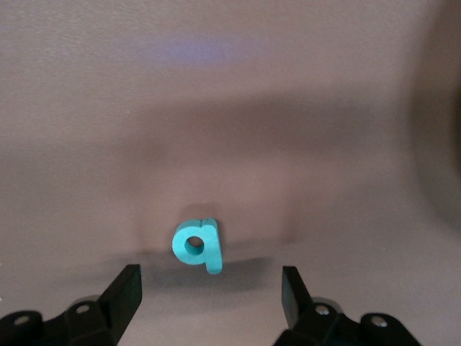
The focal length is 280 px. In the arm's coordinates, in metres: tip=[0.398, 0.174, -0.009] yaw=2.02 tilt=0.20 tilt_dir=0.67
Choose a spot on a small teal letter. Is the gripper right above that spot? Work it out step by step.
Small teal letter: at (207, 254)
Where the gripper would land: (213, 275)
Error right in the picture ≈ -0.003 m
Error up in the picture ≈ 0.021 m
Picture right, in the arm's axes = (cos(yaw), sin(yaw)) = (cos(2.02), sin(2.02)) = (-0.434, 0.901)
Picture up, in the arm's axes = (-sin(yaw), cos(yaw)) = (-0.901, -0.434)
Move = error right × picture right + error up × picture up = -0.003 × (-0.434, 0.901) + 0.021 × (-0.901, -0.434) = (-0.018, -0.012) m
Goal = tip + move = (0.398, 0.174) + (-0.018, -0.012) = (0.380, 0.162) m
Distance to move = √((-0.018)² + (-0.012)²) = 0.022 m
Lined up (within 0.02 m)? 0.022 ≥ 0.02, so no
